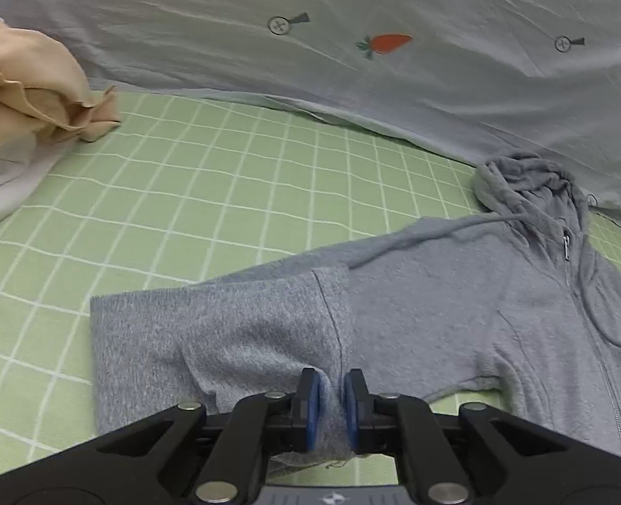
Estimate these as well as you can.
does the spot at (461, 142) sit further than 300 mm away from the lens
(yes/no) Yes
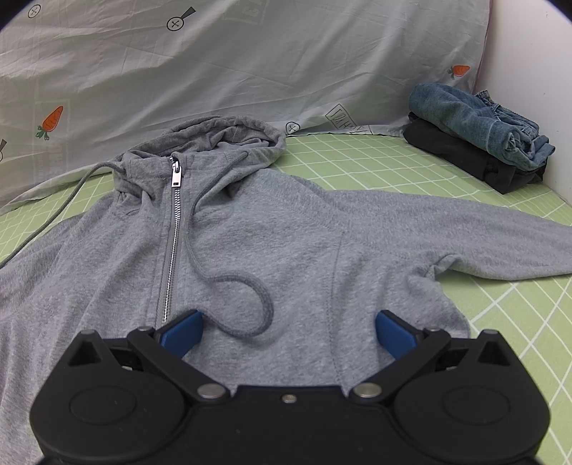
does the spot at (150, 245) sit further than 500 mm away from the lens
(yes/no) No
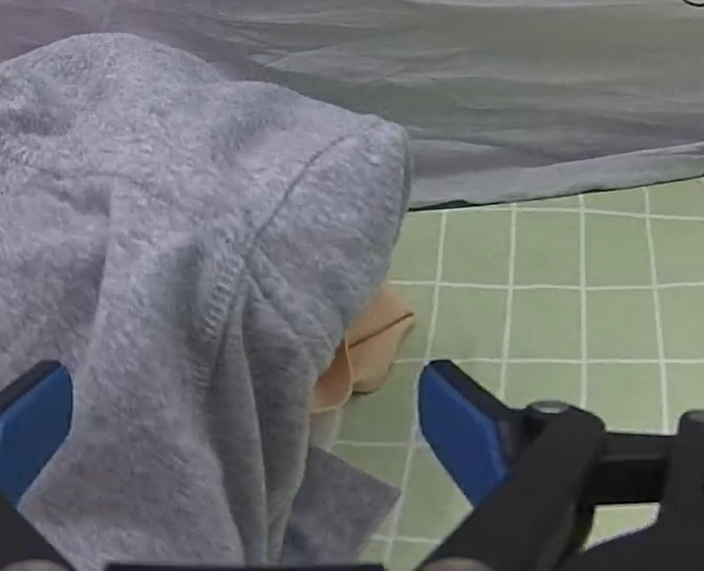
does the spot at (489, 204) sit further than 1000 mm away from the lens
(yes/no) No
